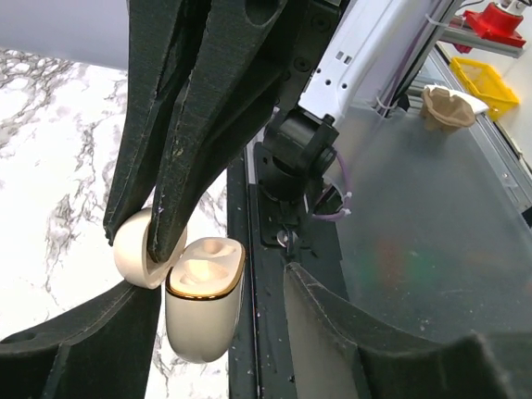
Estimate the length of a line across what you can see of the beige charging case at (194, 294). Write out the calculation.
Real span ≈ 4.1 cm
Opposite edges: (115, 265), (239, 311)
Span in the image = √((239 - 115)² + (311 - 265)²) = 132 px
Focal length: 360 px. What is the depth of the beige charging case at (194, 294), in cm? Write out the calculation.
Depth = focal length × real span / span in the image = 360 × 4.1 / 132 = 11.2 cm
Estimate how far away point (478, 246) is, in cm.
57.1
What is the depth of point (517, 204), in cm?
66.1
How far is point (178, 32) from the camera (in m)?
0.094
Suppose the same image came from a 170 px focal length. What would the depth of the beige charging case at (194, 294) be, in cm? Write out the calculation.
Depth = focal length × real span / span in the image = 170 × 4.1 / 132 = 5.3 cm
